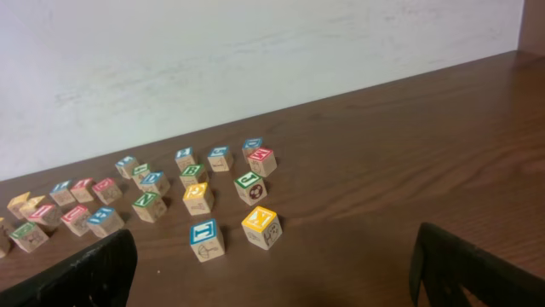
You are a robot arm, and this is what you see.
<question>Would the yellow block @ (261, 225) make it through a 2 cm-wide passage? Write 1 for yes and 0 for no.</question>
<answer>0</answer>
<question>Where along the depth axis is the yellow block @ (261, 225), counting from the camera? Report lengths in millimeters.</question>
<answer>293 mm.</answer>
